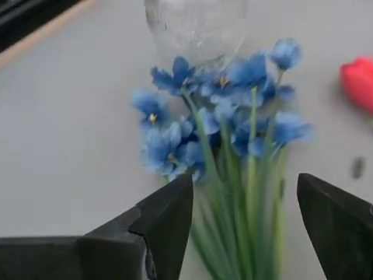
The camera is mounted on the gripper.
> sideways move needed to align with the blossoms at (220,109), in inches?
Maybe 0.5 inches to the left.
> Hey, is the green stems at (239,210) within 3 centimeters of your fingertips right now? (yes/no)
No.
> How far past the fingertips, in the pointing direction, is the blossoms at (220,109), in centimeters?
7.4 centimeters or so.
